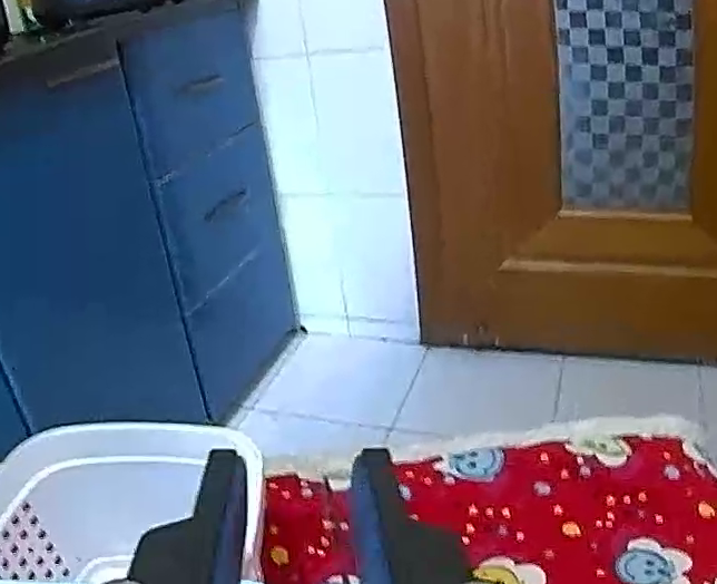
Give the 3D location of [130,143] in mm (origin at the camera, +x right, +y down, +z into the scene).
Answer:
(-342, -227, 978)

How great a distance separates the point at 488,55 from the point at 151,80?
57.8cm

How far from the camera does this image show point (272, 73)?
1.317m

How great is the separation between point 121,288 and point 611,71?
2.931ft

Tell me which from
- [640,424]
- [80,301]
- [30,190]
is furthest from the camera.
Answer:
[80,301]

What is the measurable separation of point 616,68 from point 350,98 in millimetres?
512

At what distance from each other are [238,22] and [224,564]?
1291 mm

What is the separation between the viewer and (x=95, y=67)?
34.74 inches

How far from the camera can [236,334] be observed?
1332 mm

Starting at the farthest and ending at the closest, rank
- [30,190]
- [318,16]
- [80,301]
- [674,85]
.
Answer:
[318,16] > [674,85] > [80,301] > [30,190]

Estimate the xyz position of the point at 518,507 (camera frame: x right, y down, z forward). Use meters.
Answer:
(0.082, 0.108, 0.329)

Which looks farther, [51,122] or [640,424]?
[51,122]

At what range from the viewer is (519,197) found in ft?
4.127

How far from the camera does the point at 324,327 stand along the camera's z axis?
5.220ft

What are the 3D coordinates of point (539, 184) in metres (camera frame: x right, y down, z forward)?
(0.338, -0.198, 1.230)

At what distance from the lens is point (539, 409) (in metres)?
1.268

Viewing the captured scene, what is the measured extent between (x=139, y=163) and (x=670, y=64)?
2.970 ft

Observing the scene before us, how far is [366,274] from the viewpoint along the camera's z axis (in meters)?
1.486

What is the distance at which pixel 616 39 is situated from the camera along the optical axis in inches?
41.94

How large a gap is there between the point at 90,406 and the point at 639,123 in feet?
3.367

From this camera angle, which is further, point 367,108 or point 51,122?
point 367,108

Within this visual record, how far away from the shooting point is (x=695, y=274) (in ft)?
3.934
